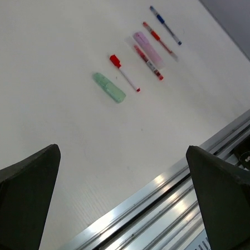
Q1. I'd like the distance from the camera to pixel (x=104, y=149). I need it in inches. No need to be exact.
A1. 17

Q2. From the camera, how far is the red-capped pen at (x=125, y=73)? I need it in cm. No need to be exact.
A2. 51

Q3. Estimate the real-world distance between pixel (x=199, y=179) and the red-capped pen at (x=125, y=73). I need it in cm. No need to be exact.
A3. 41

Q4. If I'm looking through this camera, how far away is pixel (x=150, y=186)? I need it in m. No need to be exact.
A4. 0.42

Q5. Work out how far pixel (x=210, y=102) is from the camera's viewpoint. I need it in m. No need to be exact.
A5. 0.56

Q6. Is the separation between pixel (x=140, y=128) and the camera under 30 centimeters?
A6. No

